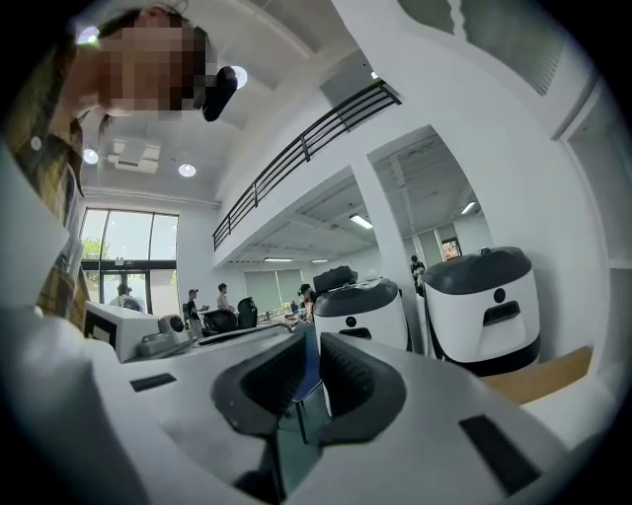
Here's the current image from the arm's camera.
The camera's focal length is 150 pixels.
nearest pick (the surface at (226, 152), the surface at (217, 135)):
The surface at (217, 135)
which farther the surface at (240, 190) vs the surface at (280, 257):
The surface at (280, 257)
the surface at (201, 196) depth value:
416 centimetres
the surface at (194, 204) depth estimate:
398 centimetres
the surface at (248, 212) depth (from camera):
293 centimetres
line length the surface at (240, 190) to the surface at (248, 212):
105 centimetres
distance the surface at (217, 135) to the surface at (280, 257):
391 centimetres
